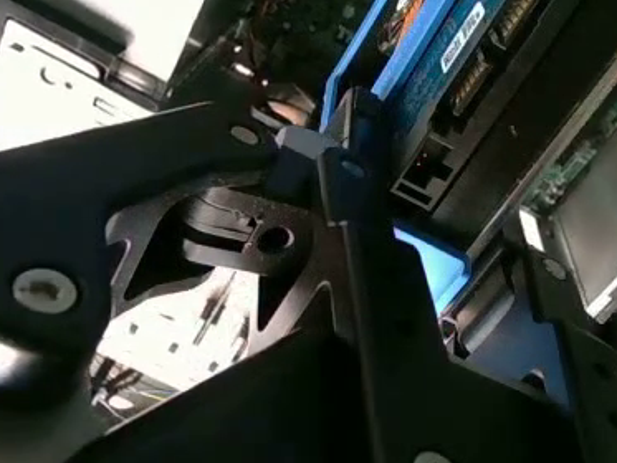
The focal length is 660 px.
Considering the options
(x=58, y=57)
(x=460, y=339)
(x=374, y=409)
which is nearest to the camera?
(x=374, y=409)

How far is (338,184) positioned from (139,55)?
0.22 metres

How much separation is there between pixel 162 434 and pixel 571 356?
5.9 cm

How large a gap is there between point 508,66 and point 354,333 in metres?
0.07

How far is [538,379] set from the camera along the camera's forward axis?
99 mm

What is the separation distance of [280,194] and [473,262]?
1.88 inches

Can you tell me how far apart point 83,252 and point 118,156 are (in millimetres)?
20

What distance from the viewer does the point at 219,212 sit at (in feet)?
0.35

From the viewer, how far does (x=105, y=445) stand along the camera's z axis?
6.3 cm

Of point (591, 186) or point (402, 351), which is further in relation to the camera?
point (591, 186)

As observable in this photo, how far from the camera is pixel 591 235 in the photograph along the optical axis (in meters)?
0.39

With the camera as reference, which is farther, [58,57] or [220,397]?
[58,57]

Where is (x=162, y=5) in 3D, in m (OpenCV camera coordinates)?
(-0.062, -0.098, 0.285)

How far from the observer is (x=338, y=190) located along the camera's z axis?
0.11 metres

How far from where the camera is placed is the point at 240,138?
0.11 meters

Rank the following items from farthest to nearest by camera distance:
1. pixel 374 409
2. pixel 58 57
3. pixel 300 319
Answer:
pixel 58 57
pixel 300 319
pixel 374 409

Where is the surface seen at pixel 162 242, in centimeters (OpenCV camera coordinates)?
(-2.3, 0.2, 10.7)

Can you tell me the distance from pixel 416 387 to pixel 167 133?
0.05m

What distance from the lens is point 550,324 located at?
10.3cm

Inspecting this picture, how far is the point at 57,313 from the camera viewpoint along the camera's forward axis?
0.07 metres

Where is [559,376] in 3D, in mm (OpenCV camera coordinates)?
(36, 21, 91)

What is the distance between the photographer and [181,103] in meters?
0.33

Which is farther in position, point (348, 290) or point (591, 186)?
point (591, 186)
